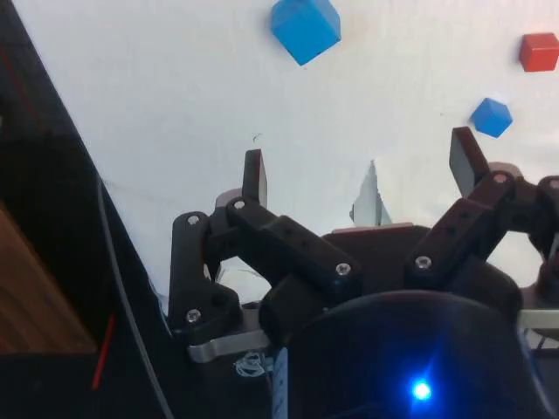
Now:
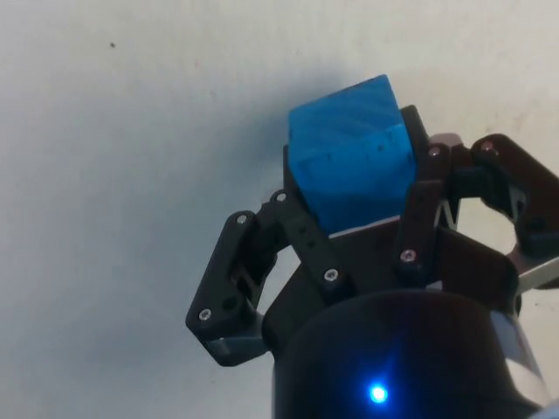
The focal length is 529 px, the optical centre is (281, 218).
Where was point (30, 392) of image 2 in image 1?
[136, 183]
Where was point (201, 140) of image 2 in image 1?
[224, 14]
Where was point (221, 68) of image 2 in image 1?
out of view
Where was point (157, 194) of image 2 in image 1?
[202, 48]
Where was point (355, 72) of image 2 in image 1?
out of view
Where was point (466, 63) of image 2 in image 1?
out of view
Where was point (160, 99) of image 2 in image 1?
out of view
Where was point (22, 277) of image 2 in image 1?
[130, 104]
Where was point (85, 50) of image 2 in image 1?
out of view
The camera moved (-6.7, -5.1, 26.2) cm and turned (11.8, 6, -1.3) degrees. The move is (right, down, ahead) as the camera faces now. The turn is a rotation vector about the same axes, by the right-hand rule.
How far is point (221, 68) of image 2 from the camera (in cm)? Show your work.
Same point in image 1: out of view, so can't triangulate
Estimated depth ~ 28.6 cm
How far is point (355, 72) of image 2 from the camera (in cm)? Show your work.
Same point in image 1: out of view, so can't triangulate
Estimated depth ~ 28.9 cm
